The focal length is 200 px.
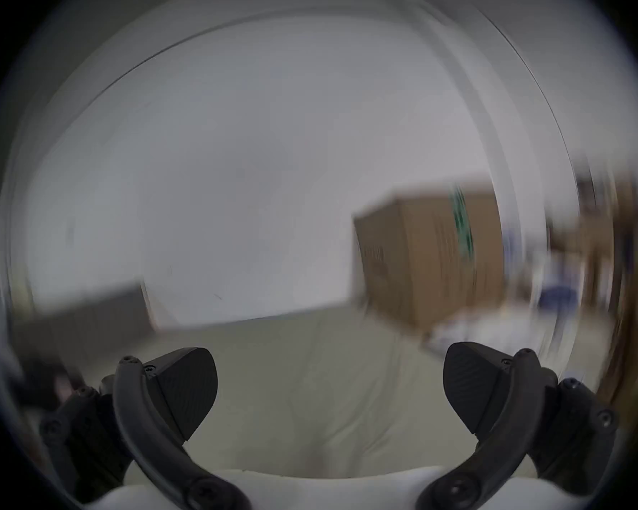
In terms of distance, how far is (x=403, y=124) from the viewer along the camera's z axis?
121.1cm

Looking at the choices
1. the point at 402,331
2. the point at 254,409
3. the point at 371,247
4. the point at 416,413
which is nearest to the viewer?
the point at 416,413

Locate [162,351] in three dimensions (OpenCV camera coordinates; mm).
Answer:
(-663, 407, 638)

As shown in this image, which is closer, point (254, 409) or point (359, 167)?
point (254, 409)

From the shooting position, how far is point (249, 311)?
3.935 ft

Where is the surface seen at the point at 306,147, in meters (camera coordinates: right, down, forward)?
(-0.082, -0.680, 1.176)

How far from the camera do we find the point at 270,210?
3.895ft

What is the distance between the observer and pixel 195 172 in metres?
1.121

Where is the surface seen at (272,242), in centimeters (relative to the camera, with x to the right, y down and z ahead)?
(-27.7, -7.7, 119.9)

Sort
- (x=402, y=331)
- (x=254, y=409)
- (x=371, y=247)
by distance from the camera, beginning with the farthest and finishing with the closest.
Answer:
(x=371, y=247), (x=402, y=331), (x=254, y=409)

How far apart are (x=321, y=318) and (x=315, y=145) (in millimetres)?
1050

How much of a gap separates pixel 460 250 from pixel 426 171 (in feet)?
2.875

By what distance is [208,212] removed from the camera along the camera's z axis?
1151 millimetres

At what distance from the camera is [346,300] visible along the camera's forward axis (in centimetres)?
125.4

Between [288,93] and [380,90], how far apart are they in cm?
69.7

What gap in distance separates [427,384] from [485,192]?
2.550 ft

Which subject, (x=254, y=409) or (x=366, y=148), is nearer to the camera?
(x=254, y=409)

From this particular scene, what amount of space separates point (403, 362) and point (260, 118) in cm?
153.9

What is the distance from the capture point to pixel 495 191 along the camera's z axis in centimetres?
132.0

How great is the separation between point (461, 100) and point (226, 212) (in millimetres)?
2248

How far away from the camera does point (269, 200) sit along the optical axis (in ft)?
3.879

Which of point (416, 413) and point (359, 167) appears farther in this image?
point (359, 167)

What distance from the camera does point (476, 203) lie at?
2.112ft
